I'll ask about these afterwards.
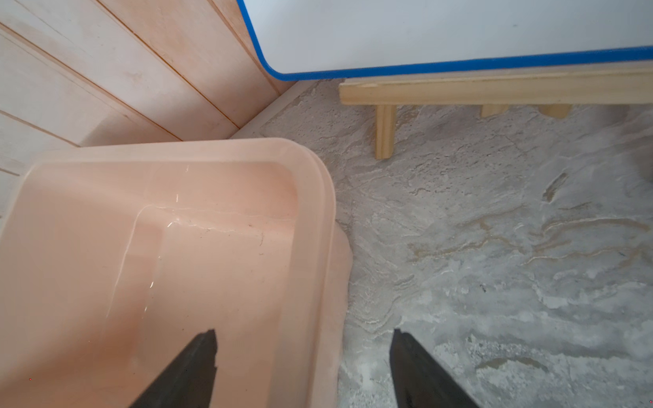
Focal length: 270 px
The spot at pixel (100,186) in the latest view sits 9.6 inches from the camera.
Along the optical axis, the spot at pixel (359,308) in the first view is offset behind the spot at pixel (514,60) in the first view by 3.4 inches.
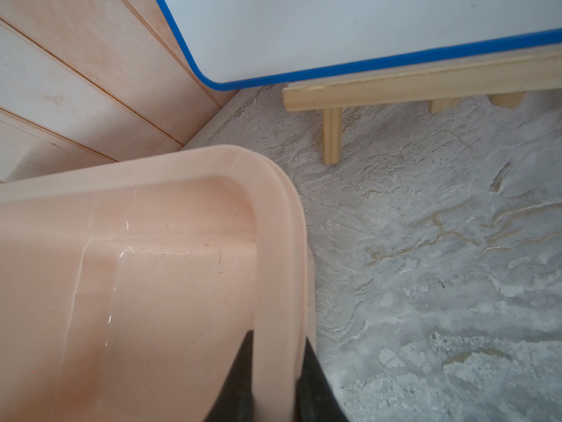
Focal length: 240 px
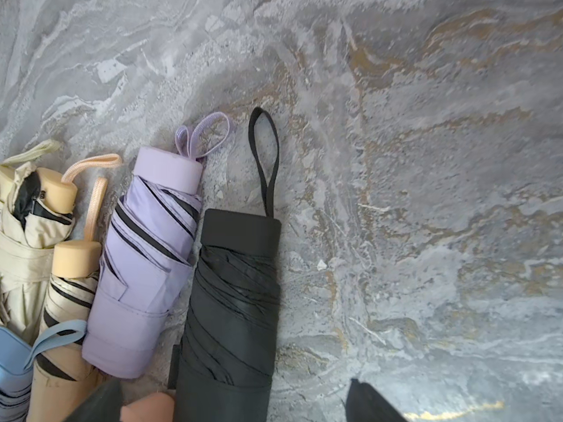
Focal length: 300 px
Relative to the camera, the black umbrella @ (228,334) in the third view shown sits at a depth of 7.1 inches.
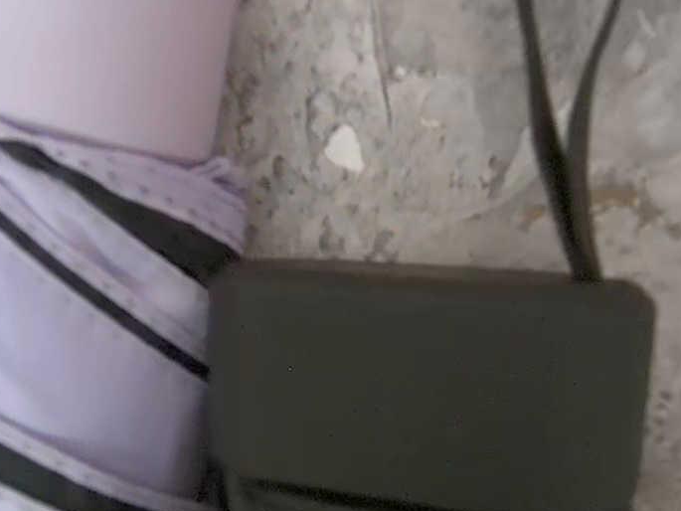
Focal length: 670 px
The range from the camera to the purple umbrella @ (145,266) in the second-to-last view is 8.0 inches.
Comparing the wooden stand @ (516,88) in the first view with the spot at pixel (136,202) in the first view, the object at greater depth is the spot at pixel (136,202) in the first view.
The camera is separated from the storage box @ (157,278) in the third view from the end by 10.3 inches.
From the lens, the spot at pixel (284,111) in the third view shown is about 8.4 inches away.
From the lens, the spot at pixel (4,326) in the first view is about 7.7 inches away.
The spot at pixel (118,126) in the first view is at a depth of 10.7 inches.
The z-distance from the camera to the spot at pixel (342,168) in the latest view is 3.9 inches.
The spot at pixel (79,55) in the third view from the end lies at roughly 7.5 inches from the camera.
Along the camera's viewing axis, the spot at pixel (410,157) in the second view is 8.0 inches out.
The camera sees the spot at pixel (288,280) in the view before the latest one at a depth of 8.1 inches.
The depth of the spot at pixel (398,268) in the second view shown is 7.5 inches.
